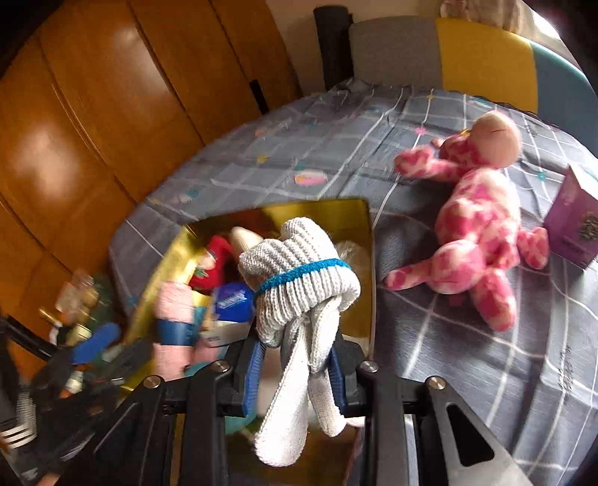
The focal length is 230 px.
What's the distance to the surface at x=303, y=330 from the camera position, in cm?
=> ~9.5 centimetres.
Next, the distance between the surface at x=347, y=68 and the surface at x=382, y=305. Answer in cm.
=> ~102.8 centimetres.
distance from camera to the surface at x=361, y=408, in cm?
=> ~6.4 centimetres.
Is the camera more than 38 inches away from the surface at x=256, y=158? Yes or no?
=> No.
